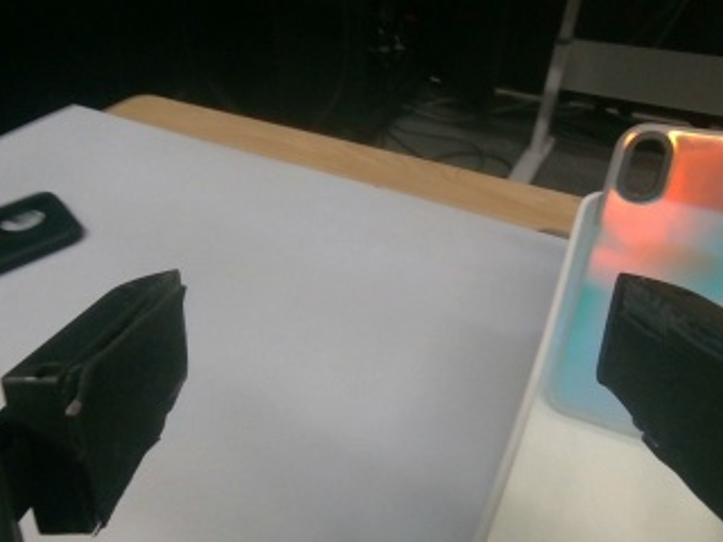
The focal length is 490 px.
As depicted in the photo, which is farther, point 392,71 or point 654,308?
point 392,71

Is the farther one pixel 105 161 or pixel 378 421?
pixel 105 161

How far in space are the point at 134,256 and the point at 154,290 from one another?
0.30 m

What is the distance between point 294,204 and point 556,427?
0.839 ft

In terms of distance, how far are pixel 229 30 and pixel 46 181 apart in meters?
1.20

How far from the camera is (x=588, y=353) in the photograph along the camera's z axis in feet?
0.81

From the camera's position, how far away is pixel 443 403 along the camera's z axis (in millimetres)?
265

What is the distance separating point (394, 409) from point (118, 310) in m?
0.21

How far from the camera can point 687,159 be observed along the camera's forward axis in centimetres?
22.2

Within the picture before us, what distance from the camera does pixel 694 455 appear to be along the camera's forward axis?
75 mm

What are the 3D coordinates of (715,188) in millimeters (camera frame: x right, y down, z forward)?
(157, -37, 223)

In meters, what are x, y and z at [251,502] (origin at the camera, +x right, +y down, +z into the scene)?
(-0.051, 0.107, 0.224)

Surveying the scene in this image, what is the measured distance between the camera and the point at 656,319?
0.08 m

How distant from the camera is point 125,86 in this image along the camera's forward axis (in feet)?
4.46

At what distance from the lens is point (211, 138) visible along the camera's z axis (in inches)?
20.99

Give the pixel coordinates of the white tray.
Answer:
[529, 450]

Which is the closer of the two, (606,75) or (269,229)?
(269,229)

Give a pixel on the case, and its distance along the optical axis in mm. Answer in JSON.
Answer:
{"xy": [683, 260], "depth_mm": 234}

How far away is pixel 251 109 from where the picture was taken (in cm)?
161.2
